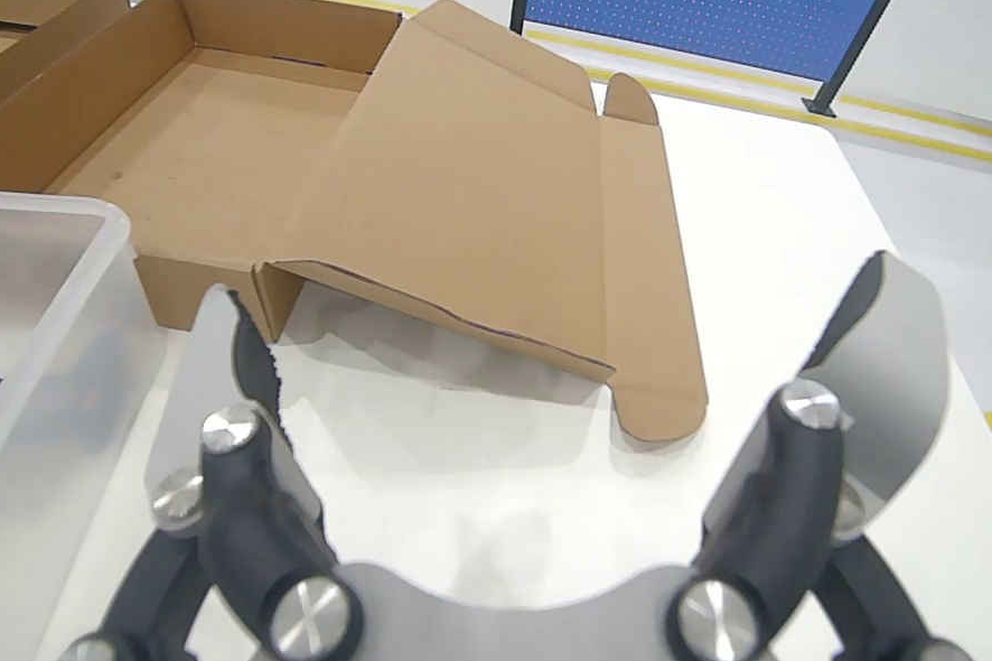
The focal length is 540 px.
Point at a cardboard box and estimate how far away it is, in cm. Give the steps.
Position in the image: (464, 186)
Endpoints: (16, 93), (681, 252)
Apparent span = √((681 − 16)² + (252 − 93)²) = 684 px
True span ≈ 48.2 cm
Depth = focal length × true span ÷ apparent span = 540 × 48.2 ÷ 684 = 38.1 cm
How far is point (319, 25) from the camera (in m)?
0.495
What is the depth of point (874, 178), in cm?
205.4
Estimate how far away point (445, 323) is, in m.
0.269
